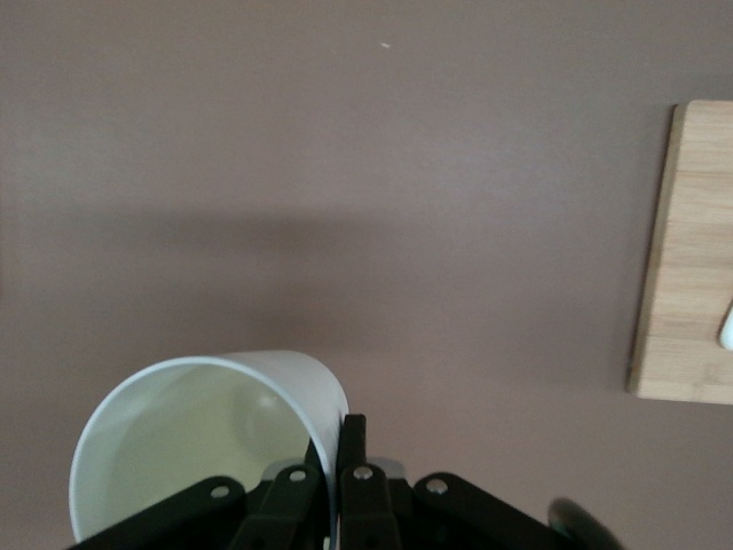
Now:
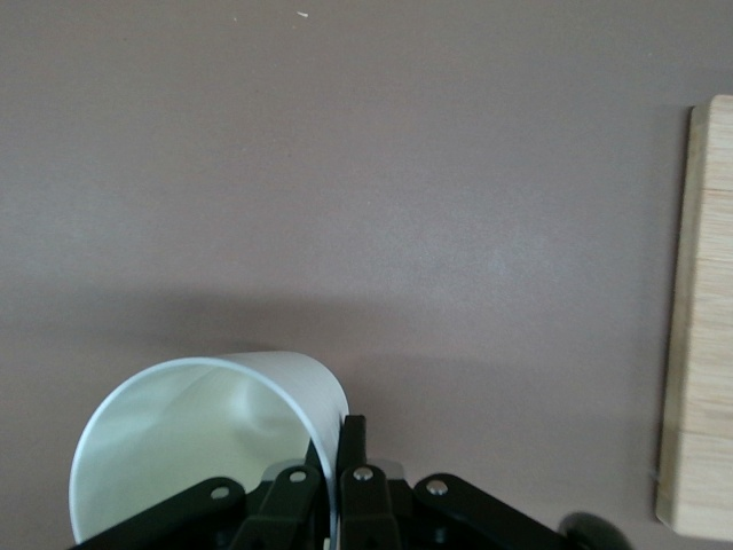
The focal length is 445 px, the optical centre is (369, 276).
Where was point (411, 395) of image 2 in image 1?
[467, 318]
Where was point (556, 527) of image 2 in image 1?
[562, 398]
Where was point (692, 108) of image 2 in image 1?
[675, 106]
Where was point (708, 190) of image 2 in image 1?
[679, 172]
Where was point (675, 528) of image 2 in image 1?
[638, 395]
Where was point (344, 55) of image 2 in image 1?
[416, 77]
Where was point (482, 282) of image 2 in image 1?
[516, 240]
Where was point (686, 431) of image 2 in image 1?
[650, 335]
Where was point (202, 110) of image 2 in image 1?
[314, 124]
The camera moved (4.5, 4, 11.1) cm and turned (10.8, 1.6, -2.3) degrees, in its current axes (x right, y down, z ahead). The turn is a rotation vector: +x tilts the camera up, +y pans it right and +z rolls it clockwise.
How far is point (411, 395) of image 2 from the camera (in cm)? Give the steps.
Same point in image 1: (467, 318)
Lens distortion: small
With the camera's turn undone = (467, 318) rotated by (-10.8, -1.6, 2.3) degrees = (454, 409)
Parallax in x = 454 - 411 = 43 px
Pixels from centre = 454 - 369 = 85 px
Depth = (focal length * move right - pixels from centre * move ahead) / parallax = (445 * 4.5 - 85 * 11.1) / 43 = (2002.5 - 943.5) / 43 = 1059 / 43 = 24.6 cm
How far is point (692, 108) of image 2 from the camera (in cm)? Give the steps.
Same point in image 1: (675, 106)
Lens distortion: small
With the camera's turn undone = (675, 106) rotated by (-10.8, -1.6, 2.3) degrees = (647, 210)
Parallax in y = 210 - 108 = 102 px
Pixels from centre = 210 - 276 = -66 px
Depth = (focal length * move down - pixels from centre * move ahead) / parallax = (445 * 4 - (-66) * 11.1) / 102 = (1780 - (-732.6)) / 102 = 2512.6 / 102 = 24.6 cm
